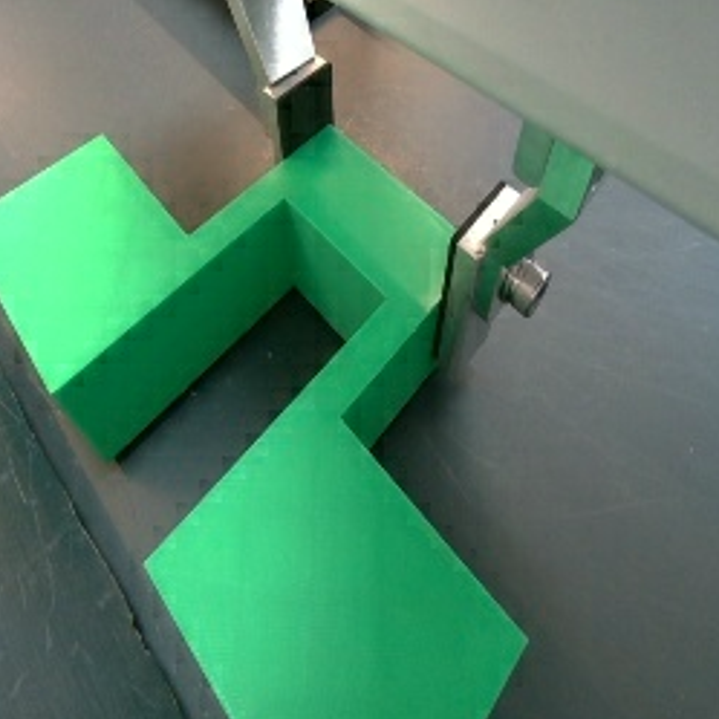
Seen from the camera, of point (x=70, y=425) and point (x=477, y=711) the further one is point (x=70, y=425).
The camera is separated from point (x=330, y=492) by 4 inches.
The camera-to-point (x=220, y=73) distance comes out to 8 inches.
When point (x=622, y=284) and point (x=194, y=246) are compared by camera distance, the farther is point (x=622, y=284).
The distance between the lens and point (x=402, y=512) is 4 inches.
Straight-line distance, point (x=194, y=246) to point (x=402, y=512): 4 inches.
